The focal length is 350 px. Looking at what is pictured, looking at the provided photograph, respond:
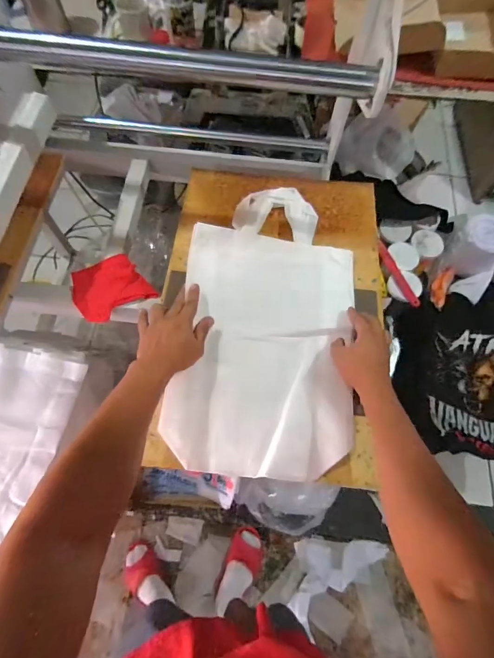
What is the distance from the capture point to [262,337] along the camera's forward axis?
58.9cm

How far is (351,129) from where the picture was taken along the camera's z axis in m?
1.50

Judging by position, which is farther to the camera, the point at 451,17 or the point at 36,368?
the point at 451,17

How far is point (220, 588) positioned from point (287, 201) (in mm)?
1277

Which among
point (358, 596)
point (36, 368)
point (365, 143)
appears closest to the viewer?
point (36, 368)

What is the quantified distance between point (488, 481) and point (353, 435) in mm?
1160

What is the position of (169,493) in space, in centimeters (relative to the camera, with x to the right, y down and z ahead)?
(-19.5, 41.5, 89.0)

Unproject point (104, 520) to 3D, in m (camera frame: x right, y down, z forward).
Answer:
(-0.137, 0.184, 0.340)

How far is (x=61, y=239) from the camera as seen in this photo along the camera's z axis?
131.2 centimetres

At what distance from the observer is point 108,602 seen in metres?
1.21

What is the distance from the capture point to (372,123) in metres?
1.48

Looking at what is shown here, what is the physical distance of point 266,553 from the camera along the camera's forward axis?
1.26m

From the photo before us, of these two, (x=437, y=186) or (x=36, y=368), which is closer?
(x=36, y=368)

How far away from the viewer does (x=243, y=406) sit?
563 millimetres

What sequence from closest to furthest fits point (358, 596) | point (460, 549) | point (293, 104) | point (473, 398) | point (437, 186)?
point (460, 549), point (293, 104), point (473, 398), point (358, 596), point (437, 186)

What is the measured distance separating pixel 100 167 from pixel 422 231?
4.531ft

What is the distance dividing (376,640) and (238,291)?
131.8 cm

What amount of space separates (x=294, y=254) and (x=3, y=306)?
21.13 inches

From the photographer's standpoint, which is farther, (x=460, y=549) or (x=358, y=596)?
(x=358, y=596)

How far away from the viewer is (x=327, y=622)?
4.432 ft

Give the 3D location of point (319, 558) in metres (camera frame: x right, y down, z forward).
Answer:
(0.259, 0.816, 1.257)

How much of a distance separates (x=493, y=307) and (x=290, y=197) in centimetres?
85.8

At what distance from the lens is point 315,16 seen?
1.00m
